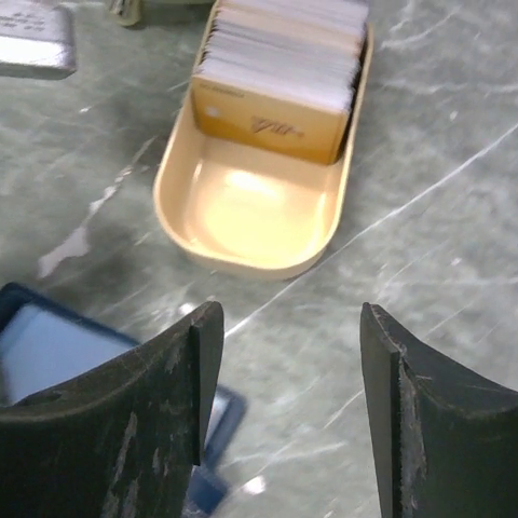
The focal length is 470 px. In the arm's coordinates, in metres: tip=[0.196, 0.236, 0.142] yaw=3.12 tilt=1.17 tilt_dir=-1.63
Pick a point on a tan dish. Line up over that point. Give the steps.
Tan dish: at (247, 202)
Where the gripper would land: (276, 354)
Offset right in the picture ≈ -0.021 m
Offset up in the picture ≈ 0.095 m
Picture right, in the arm's axes = (cos(yaw), sin(yaw)) = (cos(3.12), sin(3.12)) = (-1.000, 0.022)
Picture up, in the arm's axes = (-sin(yaw), cos(yaw)) = (-0.022, -1.000)
Move = offset right × picture right + offset up × picture up = -0.021 × (-1.000, 0.022) + 0.095 × (-0.022, -1.000) = (0.019, -0.095) m
Goal = tip + move = (0.196, 0.236) + (0.019, -0.095) = (0.215, 0.141) m
Length of the move = √(0.019² + (-0.095)²) = 0.097 m
Already lined up (within 0.02 m)? 0.097 ≥ 0.02, so no
